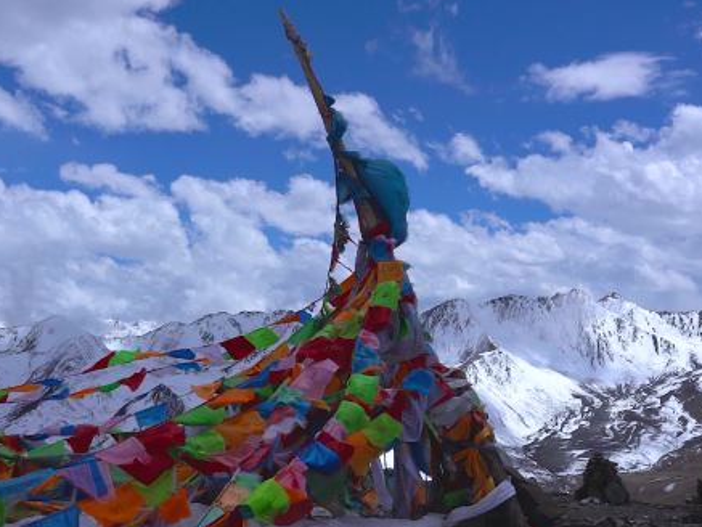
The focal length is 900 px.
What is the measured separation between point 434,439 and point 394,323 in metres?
1.62

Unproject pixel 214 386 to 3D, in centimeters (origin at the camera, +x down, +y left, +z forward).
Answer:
(193, 214, 1396)

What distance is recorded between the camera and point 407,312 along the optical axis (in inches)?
487

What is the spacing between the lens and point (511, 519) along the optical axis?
1044 centimetres

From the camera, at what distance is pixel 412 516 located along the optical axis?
37.7 feet

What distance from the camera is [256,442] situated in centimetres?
1005

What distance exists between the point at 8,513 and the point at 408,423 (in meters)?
4.91

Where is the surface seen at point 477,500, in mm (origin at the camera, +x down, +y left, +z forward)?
(2890, -1543, 11030)

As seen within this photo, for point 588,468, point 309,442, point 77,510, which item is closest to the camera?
point 77,510

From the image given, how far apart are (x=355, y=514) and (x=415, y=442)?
1.31 metres

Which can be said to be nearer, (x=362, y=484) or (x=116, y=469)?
(x=116, y=469)

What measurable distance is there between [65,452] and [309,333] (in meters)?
3.79

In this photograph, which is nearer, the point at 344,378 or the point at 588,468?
the point at 344,378

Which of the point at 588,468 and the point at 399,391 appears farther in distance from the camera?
the point at 588,468

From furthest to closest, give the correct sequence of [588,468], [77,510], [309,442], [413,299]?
[588,468]
[413,299]
[309,442]
[77,510]

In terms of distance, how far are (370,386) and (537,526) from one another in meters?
2.83

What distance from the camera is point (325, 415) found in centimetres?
1117

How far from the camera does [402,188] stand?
1310 centimetres

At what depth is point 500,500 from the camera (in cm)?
1043

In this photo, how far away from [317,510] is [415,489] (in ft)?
7.05

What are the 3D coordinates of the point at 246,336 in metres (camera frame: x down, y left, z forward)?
(1.21, 1.73, 14.75)

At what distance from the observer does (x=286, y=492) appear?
28.6 ft

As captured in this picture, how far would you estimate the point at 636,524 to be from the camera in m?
16.9
